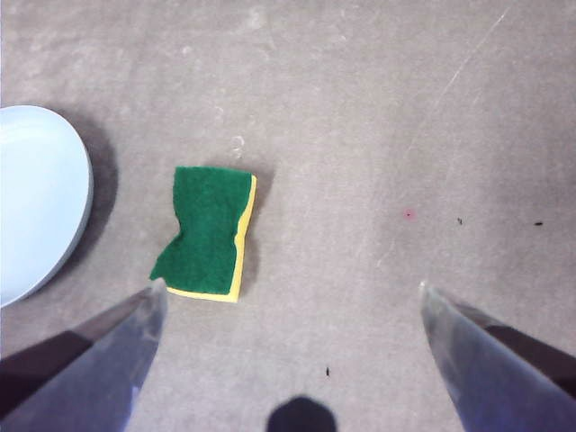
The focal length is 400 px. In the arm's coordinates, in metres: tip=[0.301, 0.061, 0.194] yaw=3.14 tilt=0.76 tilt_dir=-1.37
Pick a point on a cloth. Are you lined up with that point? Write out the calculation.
Cloth: pixel (204, 232)
Where the gripper would land, going straight down: (338, 337)
Offset right in the picture ≈ -0.099 m
Offset up in the picture ≈ 0.076 m
Picture right, in the arm's axes = (cos(yaw), sin(yaw)) = (cos(3.14), sin(3.14)) = (-1.000, 0.002)
Picture up, in the arm's axes = (-sin(yaw), cos(yaw)) = (-0.002, -1.000)
Move = offset right × picture right + offset up × picture up = -0.099 × (-1.000, 0.002) + 0.076 × (-0.002, -1.000) = (0.099, -0.076) m
Goal = tip + move = (0.301, 0.061) + (0.099, -0.076) = (0.400, -0.015) m
Length of the move = √(0.099² + (-0.076)²) = 0.125 m
Lined up (within 0.02 m)? 0.125 ≥ 0.02, so no
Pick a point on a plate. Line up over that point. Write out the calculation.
Plate: pixel (35, 197)
Where the gripper would land, going straight down: (338, 337)
Offset right in the picture ≈ -0.282 m
Offset up in the picture ≈ 0.129 m
Picture right, in the arm's axes = (cos(yaw), sin(yaw)) = (cos(3.14), sin(3.14)) = (-1.000, 0.002)
Picture up, in the arm's axes = (-sin(yaw), cos(yaw)) = (-0.002, -1.000)
Move = offset right × picture right + offset up × picture up = -0.282 × (-1.000, 0.002) + 0.129 × (-0.002, -1.000) = (0.282, -0.130) m
Goal = tip + move = (0.301, 0.061) + (0.282, -0.130) = (0.583, -0.069) m
Length of the move = √(0.282² + (-0.130)²) = 0.311 m
Lined up already (within 0.02 m)? 0.311 ≥ 0.02, so no
